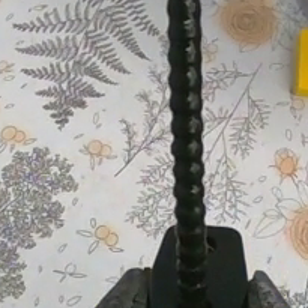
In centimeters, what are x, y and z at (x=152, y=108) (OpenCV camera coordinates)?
(0.0, -3.1, 46.6)

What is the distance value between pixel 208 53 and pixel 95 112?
0.10m

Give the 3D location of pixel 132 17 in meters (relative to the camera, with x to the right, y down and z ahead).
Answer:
(-0.014, -0.101, 0.493)

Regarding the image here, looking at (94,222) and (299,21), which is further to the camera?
(299,21)

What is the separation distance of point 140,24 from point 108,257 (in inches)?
6.97

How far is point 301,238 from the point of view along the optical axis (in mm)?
433

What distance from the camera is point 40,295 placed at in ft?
1.37

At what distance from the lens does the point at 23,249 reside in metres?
0.43

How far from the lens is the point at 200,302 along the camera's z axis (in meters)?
0.11

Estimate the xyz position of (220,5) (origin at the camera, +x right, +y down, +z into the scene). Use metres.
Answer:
(0.052, -0.112, 0.499)

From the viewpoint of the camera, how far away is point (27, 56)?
18.86 inches

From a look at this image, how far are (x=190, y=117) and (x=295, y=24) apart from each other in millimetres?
409

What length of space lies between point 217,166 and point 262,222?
51mm

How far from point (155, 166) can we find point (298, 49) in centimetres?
14.3

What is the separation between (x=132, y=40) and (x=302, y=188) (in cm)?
16.5

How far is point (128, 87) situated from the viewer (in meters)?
0.47

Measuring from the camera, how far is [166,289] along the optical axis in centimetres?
12.3

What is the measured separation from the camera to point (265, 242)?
43.2cm

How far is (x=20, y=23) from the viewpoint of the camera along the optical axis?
0.49 metres

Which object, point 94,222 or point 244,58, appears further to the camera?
point 244,58
